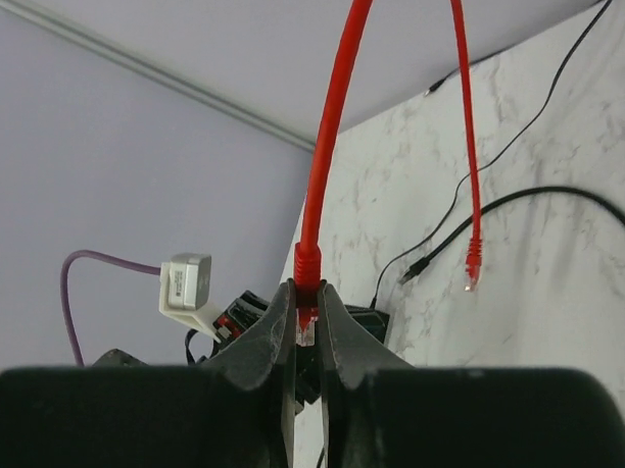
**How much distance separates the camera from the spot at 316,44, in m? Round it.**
0.58 m.

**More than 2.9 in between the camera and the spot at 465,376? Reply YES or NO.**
NO.

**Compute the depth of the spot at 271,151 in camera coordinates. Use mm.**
914 mm.

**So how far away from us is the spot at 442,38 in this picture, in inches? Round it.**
20 in.

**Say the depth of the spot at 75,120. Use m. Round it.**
0.74 m.

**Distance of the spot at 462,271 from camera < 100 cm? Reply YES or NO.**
YES.

